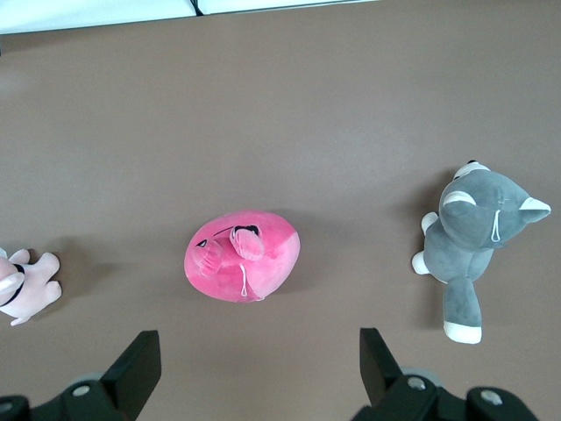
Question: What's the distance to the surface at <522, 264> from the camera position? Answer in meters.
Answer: Approx. 0.605 meters.

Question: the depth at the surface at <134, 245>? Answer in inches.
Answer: Approx. 25.4 inches.

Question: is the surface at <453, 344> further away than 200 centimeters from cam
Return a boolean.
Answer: False

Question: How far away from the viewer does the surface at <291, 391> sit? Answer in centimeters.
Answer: Approx. 65.0 centimeters.

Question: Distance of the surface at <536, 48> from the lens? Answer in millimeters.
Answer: Approx. 577 millimeters.

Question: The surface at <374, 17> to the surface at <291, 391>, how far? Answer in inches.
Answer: Approx. 27.8 inches.

